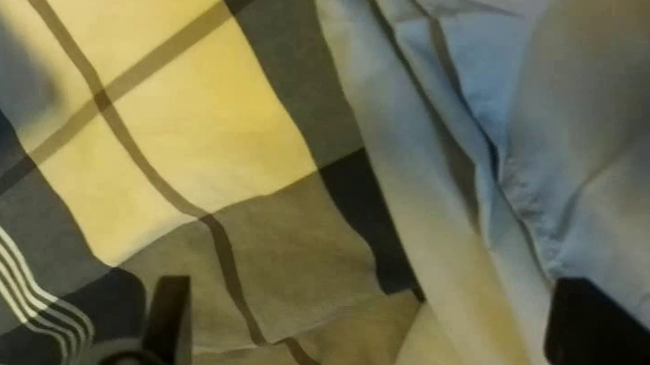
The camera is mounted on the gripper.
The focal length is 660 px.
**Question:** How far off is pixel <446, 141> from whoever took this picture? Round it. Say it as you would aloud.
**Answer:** twenty-four centimetres

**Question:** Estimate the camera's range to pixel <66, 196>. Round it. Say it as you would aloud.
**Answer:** thirty-five centimetres

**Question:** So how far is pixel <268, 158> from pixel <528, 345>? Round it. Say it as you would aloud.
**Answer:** thirteen centimetres

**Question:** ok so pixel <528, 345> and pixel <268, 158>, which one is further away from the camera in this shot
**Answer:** pixel <268, 158>

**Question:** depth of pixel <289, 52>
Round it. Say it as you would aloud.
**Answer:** twenty-seven centimetres

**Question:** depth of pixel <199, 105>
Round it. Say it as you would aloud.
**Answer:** twenty-nine centimetres

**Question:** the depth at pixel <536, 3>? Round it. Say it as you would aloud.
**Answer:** twenty-four centimetres

